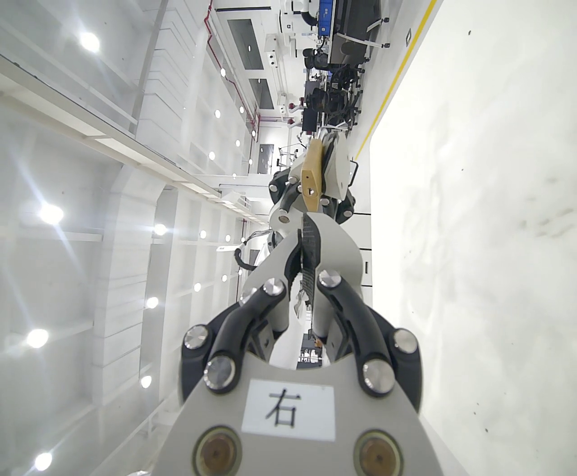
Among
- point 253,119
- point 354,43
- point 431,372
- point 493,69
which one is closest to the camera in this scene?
point 493,69

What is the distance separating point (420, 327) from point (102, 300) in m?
4.676

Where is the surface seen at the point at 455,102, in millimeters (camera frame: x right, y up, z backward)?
(200, 156, -258)

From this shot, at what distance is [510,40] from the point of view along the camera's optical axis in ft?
0.559

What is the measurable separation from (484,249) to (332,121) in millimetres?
5224

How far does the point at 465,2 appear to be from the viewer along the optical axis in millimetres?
223

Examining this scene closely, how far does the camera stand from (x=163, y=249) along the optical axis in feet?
15.065

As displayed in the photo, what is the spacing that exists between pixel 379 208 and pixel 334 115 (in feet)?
14.901

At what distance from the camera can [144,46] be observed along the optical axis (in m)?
3.716

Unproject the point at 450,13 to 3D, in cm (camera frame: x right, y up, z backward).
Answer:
(20.3, 28.1, -25.4)

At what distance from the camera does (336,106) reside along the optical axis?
4.514 m

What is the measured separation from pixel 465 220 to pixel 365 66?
480.2 cm

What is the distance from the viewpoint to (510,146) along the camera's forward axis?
18.2 cm

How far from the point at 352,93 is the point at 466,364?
539.5 centimetres

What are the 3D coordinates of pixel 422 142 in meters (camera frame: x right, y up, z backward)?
(0.205, 0.136, -0.339)

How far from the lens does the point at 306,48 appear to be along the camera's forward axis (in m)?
3.920

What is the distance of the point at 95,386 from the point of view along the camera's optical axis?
10.129ft

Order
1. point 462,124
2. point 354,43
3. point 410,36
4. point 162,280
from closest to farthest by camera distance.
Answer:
point 462,124
point 410,36
point 354,43
point 162,280

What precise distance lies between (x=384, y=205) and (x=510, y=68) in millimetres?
343

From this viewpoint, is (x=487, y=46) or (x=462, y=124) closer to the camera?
(x=487, y=46)

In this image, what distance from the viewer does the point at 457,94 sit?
9.95 inches

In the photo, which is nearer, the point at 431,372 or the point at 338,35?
the point at 431,372

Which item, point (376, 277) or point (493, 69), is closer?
point (493, 69)
